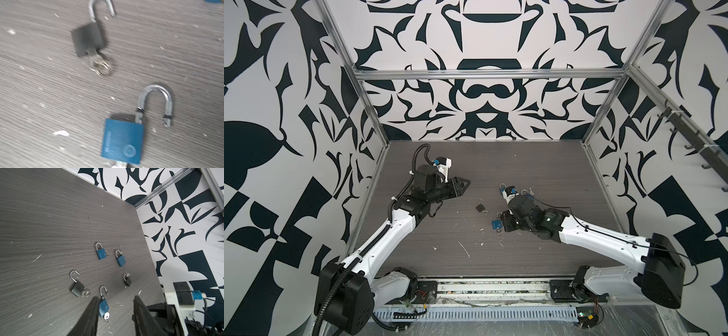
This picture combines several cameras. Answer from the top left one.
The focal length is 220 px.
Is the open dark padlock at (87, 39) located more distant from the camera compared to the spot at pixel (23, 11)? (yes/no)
no
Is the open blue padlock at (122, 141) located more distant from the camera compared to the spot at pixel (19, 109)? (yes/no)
no
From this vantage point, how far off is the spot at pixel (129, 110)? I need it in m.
0.217 m
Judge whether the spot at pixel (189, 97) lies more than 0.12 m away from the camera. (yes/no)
yes
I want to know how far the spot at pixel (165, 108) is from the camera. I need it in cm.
20.8 cm
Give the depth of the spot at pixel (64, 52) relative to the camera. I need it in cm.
24.3 cm
